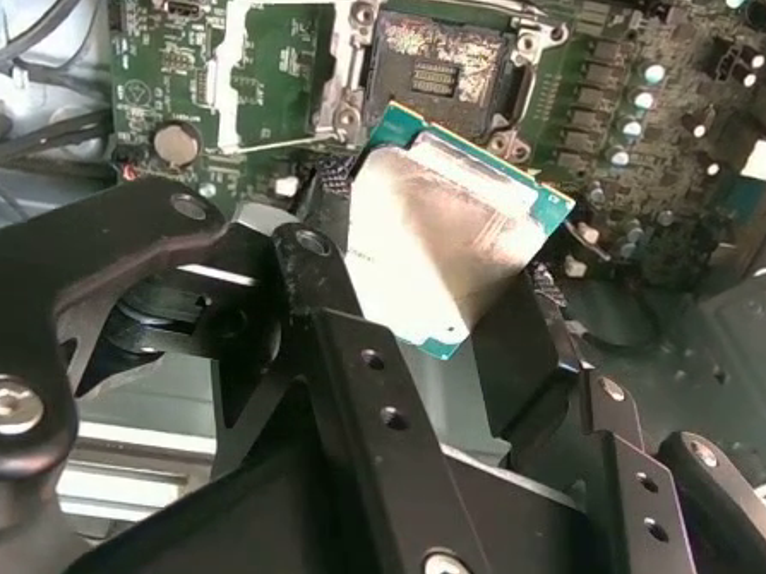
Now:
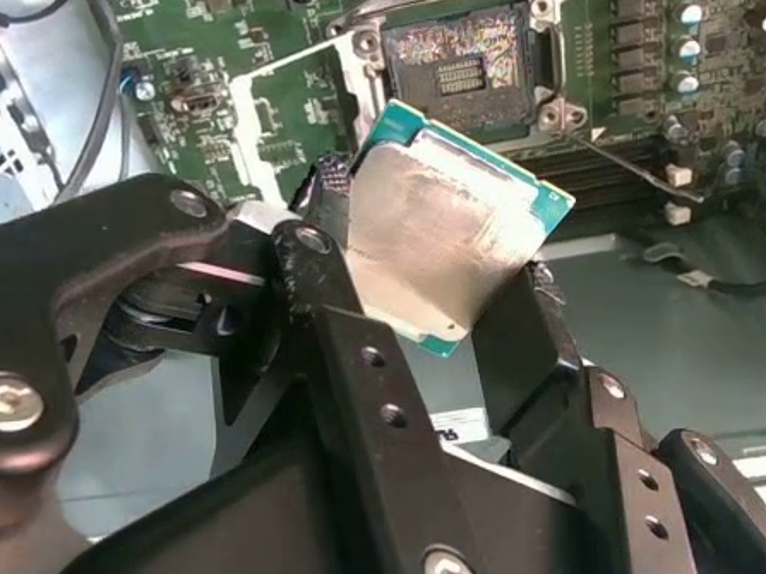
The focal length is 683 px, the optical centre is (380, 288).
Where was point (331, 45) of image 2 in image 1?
[330, 3]
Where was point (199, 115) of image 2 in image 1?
[174, 20]
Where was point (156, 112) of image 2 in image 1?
[130, 0]
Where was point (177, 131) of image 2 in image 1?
[144, 27]
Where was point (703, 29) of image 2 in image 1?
[647, 117]
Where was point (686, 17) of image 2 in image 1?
[638, 101]
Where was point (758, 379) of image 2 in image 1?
hidden
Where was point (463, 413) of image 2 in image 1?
hidden
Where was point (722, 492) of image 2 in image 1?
on the gripper
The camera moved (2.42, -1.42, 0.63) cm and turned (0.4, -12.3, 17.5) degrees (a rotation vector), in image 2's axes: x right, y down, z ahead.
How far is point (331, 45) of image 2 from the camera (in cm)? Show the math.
Match in image 1: (330, 3)
Lens distortion: small
Without the rotation = (330, 3) rotated by (-0.4, 12.3, -17.5) degrees = (392, 16)
Disparity in x = 392 - 331 = 61 px
Pixels from centre = 392 - 380 = 12 px
Depth = (focal length * move right - pixels from centre * move ahead) / disparity = (683 * 2.42 - 12 * 0.63) / 61 = (1652.86 - 7.56) / 61 = 1645.3 / 61 = 27.0 cm
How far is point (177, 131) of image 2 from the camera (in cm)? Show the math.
Match in image 1: (144, 27)
Lens distortion: small
Without the rotation = (144, 27) rotated by (-0.4, 12.3, -17.5) degrees = (236, 104)
Disparity in x = 236 - 177 = 59 px
Pixels from centre = 236 - 380 = -144 px
Depth = (focal length * move right - pixels from centre * move ahead) / disparity = (683 * 2.42 - (-144) * 0.63) / 59 = (1652.86 - (-90.72)) / 59 = 1743.58 / 59 = 29.6 cm
